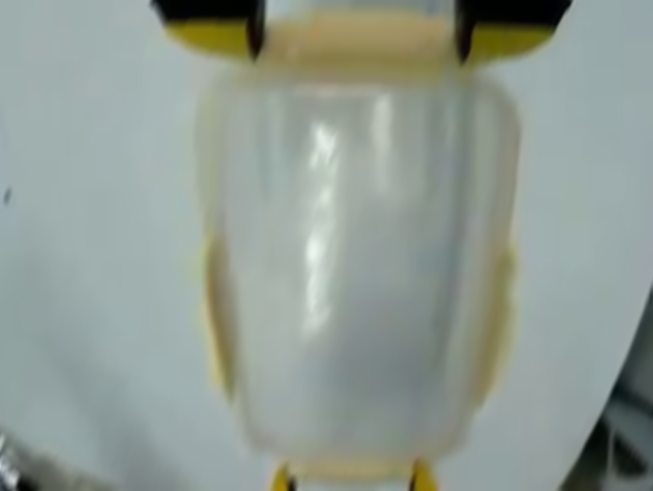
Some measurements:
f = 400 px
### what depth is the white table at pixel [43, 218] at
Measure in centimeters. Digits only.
30.1

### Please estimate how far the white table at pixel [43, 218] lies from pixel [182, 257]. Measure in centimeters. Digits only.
16.0

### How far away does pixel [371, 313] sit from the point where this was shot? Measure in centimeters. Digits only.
19.9

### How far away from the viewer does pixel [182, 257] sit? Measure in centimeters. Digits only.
28.6

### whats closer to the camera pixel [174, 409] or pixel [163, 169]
pixel [163, 169]

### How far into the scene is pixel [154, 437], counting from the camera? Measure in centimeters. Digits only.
40.0

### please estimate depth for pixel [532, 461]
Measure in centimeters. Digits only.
32.6

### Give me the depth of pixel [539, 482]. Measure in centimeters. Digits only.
34.1

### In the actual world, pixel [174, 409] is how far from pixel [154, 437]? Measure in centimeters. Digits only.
8.3

